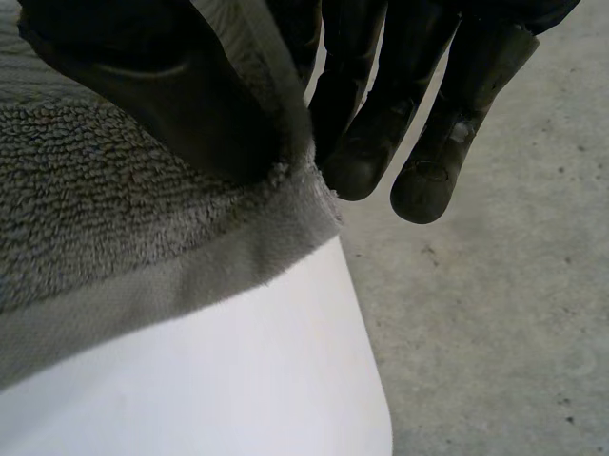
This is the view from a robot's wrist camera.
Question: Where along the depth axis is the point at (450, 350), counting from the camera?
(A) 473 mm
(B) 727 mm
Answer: (A) 473 mm

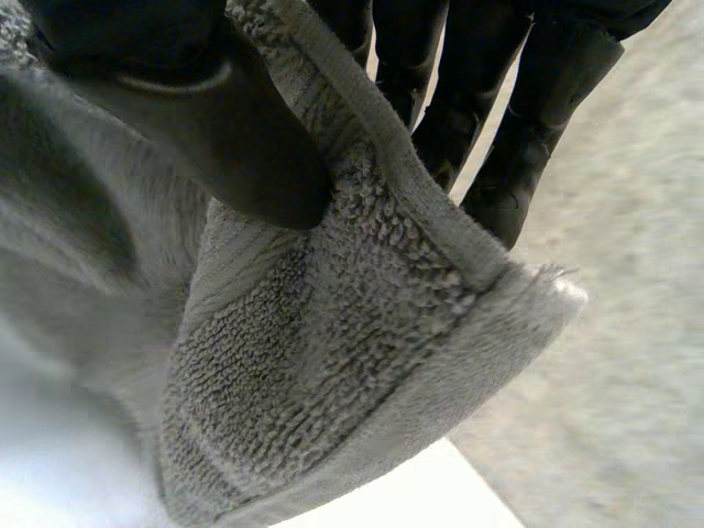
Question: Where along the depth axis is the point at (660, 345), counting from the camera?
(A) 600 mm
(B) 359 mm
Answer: (A) 600 mm

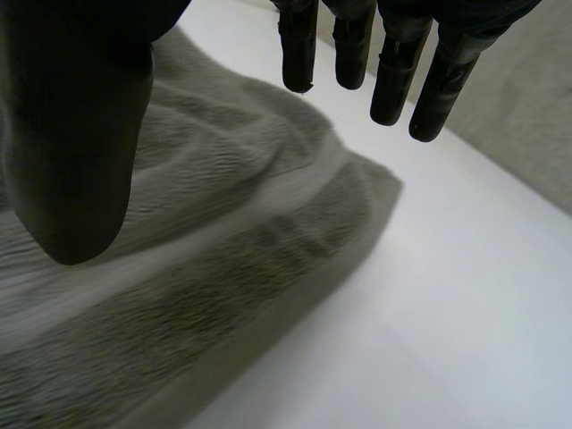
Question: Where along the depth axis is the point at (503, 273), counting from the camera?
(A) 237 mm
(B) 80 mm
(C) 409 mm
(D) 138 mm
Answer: (C) 409 mm

